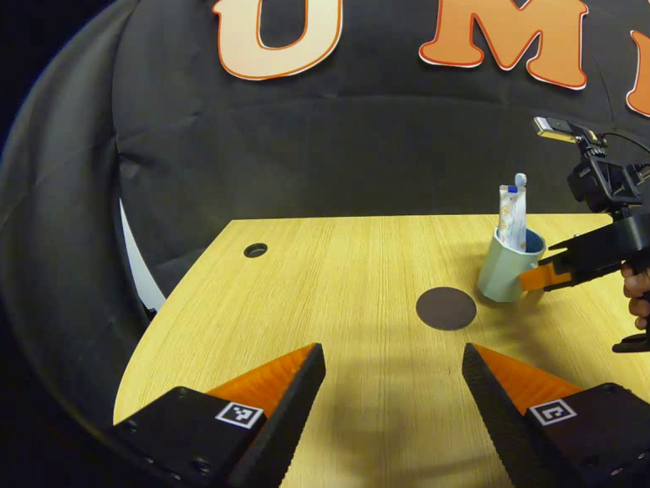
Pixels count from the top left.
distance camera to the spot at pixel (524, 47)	263mm
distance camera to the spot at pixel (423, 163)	510mm
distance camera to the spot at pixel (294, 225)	648mm
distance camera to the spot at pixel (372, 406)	268mm
